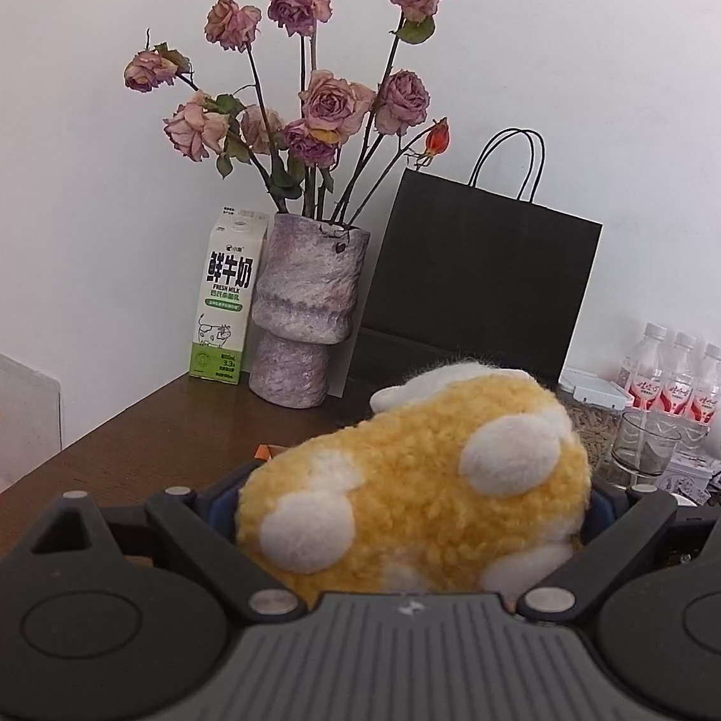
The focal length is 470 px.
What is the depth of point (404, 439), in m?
0.105
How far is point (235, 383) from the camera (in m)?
0.616
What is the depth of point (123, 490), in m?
0.331
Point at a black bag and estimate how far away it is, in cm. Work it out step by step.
Pixel: (474, 291)
Edge pixels: (384, 240), (583, 295)
Size in the image = √((583 - 384)² + (295 - 240)²) = 206 px
Actual size ≈ 24.8 cm
Distance from the camera = focal length × actual size / size in the image = 470 × 24.8 / 206 = 56.6 cm
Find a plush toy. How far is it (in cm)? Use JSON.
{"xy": [417, 509], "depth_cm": 9.7}
